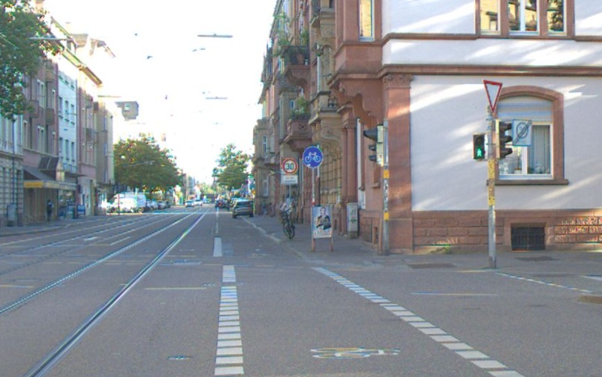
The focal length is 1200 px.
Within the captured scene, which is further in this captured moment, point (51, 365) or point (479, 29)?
point (479, 29)

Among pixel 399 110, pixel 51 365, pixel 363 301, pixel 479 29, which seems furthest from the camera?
pixel 479 29

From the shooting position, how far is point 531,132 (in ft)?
91.6

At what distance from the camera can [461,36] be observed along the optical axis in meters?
32.4

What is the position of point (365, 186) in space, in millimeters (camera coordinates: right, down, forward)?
(2294, -76, 42308)

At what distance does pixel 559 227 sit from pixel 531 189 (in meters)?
1.23

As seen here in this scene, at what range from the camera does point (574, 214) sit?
32.6 meters

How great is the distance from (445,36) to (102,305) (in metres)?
16.6

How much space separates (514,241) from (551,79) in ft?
14.4

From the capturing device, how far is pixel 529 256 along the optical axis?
30.0m

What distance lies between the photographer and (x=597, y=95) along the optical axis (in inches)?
1288

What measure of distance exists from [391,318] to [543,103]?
19.0m

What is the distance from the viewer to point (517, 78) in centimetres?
3255

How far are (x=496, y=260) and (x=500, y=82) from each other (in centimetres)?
700

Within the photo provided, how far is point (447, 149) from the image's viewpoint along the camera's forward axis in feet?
106

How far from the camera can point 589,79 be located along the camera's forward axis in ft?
107

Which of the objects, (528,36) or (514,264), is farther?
(528,36)

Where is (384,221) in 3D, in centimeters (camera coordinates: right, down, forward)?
(225, 85, 3209)

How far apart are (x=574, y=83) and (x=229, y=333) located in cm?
2116

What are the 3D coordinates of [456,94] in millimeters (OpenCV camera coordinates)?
(4241, -2451, 32464)

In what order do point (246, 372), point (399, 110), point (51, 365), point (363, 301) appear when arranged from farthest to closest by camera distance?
1. point (399, 110)
2. point (363, 301)
3. point (51, 365)
4. point (246, 372)

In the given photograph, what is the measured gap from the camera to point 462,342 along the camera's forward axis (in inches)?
493

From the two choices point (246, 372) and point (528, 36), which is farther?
point (528, 36)
